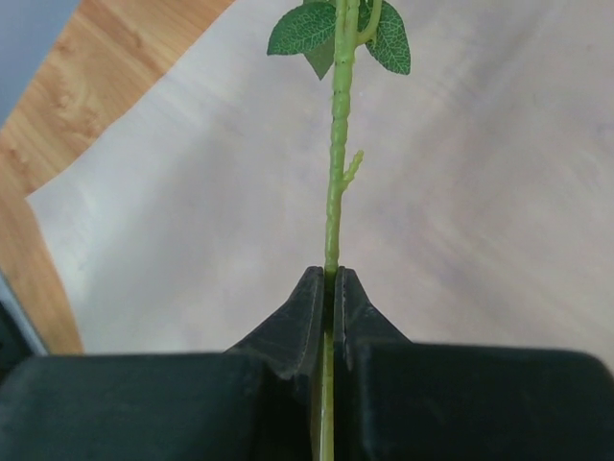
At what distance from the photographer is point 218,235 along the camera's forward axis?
0.305 metres

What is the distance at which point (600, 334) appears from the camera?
19.3cm

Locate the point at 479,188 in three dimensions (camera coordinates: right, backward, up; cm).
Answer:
(9.8, -22.9, 2.4)

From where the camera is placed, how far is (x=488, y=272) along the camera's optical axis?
0.220 metres

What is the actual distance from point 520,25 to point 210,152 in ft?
0.742

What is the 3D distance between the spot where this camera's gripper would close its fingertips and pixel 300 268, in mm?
122

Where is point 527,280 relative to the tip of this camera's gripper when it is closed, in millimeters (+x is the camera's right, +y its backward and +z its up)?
(114, -61, -10)

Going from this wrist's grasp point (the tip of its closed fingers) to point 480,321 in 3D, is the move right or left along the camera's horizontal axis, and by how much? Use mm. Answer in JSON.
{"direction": "right", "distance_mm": 92}

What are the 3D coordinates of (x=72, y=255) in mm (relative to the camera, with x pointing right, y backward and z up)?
(-205, -371, -22)

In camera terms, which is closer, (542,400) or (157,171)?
(542,400)

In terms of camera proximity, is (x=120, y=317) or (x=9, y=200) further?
(x=9, y=200)

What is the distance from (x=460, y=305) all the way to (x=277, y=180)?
147 millimetres

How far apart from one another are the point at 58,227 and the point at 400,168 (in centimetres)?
31.7

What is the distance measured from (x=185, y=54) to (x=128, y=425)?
0.369 meters

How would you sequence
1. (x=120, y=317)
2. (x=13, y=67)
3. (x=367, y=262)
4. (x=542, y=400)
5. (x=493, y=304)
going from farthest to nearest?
(x=13, y=67), (x=120, y=317), (x=367, y=262), (x=493, y=304), (x=542, y=400)

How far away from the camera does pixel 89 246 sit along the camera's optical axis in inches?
14.31

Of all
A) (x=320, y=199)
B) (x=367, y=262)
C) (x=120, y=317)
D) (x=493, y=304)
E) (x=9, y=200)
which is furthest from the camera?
(x=9, y=200)

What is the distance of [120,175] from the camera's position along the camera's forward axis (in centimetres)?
36.1

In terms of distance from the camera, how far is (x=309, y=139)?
28.4 cm

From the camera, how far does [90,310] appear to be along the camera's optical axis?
35.0 centimetres

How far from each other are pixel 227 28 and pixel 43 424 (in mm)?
354

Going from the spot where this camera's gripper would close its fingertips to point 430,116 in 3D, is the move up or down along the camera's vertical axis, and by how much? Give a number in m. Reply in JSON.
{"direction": "up", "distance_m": 0.087}

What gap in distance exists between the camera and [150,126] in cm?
35.5

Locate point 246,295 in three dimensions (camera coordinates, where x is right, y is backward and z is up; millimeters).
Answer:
(-41, -286, -44)

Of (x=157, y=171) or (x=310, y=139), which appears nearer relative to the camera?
(x=310, y=139)

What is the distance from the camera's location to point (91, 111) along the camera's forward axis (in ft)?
1.291

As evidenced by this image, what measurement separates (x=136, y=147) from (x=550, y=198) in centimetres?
31.6
